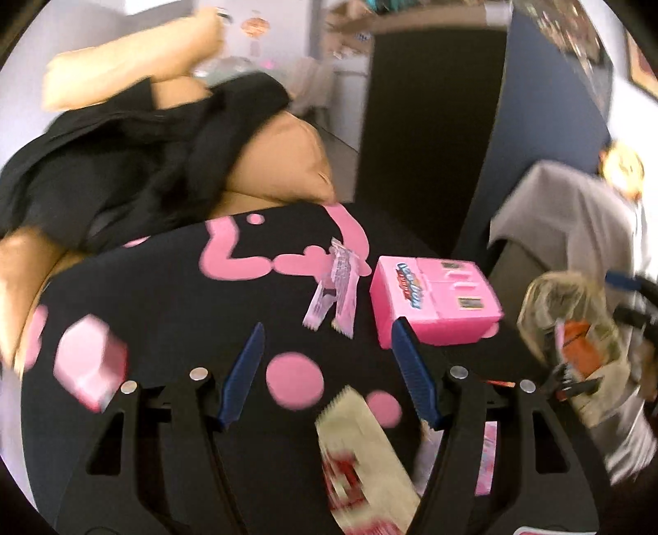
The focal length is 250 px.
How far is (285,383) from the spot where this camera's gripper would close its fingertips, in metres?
0.072

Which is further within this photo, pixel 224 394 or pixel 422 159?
pixel 422 159

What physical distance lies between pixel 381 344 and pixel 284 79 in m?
2.291

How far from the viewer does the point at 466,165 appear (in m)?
0.367

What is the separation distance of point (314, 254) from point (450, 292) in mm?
154

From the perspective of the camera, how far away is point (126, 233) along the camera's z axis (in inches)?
9.92

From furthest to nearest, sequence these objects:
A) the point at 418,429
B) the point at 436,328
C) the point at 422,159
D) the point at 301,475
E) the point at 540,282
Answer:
the point at 422,159 > the point at 540,282 > the point at 436,328 > the point at 418,429 > the point at 301,475

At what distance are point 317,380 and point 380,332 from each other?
0.065 meters

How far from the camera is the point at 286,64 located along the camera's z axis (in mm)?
1715

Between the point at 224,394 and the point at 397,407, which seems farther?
the point at 397,407

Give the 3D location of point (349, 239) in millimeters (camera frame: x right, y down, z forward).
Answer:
(29, -30, 317)

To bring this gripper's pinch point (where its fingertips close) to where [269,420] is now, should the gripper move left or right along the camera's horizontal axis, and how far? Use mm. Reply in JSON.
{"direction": "left", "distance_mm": 38}

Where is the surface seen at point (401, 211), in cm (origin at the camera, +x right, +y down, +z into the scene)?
(18.7, -12.7, 59.9)

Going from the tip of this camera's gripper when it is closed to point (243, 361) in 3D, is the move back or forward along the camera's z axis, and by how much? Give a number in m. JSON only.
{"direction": "back", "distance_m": 0.046}

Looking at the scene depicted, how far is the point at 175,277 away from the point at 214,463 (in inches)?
9.07

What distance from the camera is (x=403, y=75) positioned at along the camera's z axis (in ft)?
1.456

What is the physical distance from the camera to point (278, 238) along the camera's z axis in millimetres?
300

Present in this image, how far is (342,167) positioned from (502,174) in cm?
188.9

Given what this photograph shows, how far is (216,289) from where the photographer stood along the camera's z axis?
22.7 cm

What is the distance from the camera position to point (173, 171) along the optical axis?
1.123ft

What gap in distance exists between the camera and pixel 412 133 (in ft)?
1.602

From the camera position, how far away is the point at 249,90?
30.0cm

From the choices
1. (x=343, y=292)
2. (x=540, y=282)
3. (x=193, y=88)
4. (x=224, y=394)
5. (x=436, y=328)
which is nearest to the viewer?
(x=224, y=394)

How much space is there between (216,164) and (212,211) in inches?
3.14

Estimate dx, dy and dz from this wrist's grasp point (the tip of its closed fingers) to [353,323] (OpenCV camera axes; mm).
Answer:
(24, 18, 86)

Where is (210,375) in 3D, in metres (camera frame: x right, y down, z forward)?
(-0.038, 0.037, 0.070)

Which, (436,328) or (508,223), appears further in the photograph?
(508,223)
